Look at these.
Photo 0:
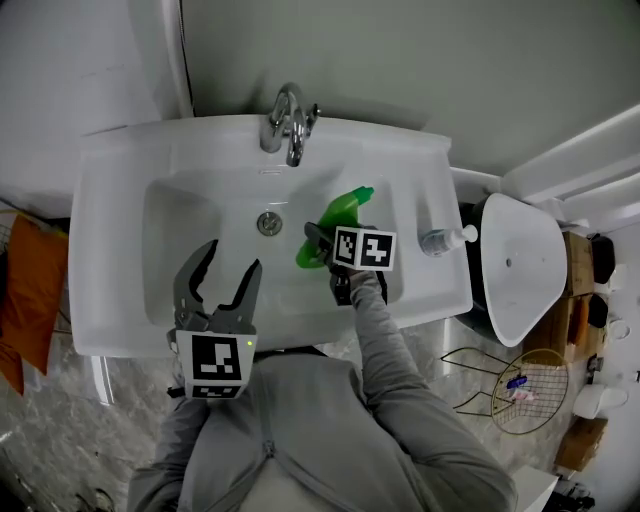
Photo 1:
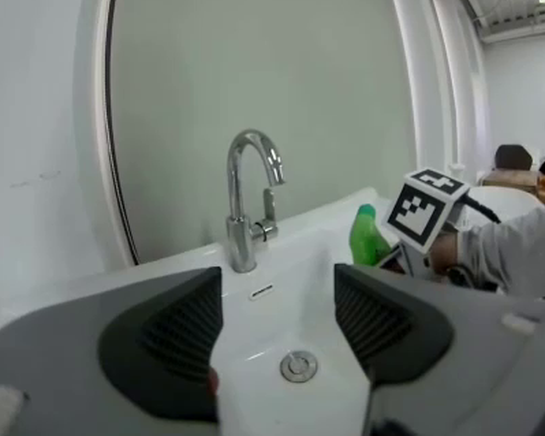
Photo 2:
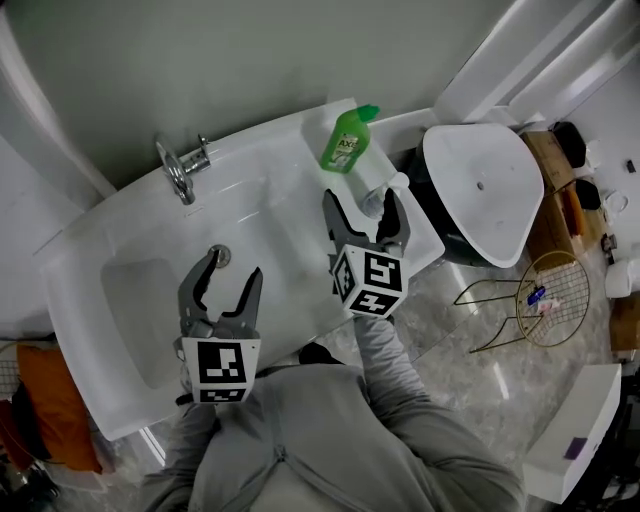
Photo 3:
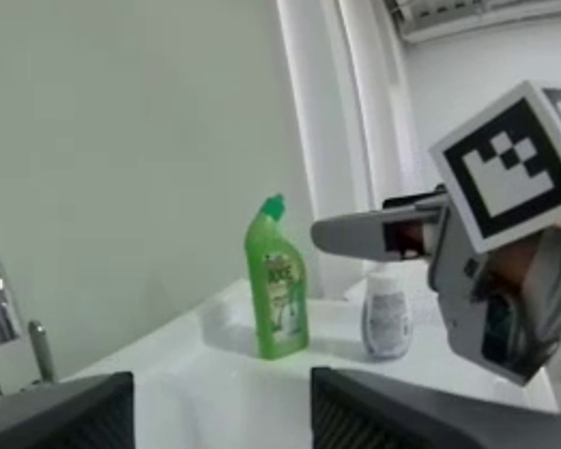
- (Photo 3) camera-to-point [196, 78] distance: 29.9 inches
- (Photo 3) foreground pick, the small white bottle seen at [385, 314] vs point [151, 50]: The small white bottle seen at [385, 314]
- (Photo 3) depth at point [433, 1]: 129.0 inches
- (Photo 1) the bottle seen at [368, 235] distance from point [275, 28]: 26.3 inches
